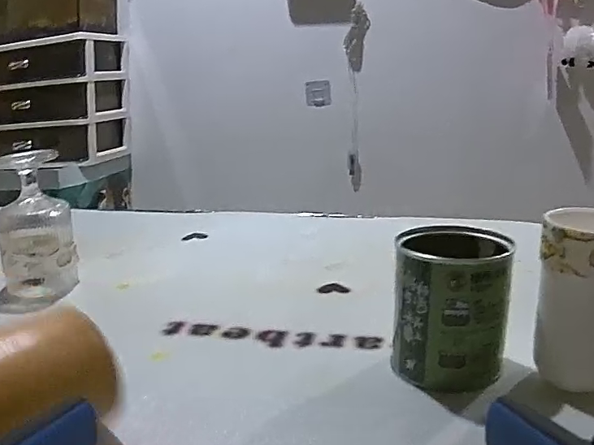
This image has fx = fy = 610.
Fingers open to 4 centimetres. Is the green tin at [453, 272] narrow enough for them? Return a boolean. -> False
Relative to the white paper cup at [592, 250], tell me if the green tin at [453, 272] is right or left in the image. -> left
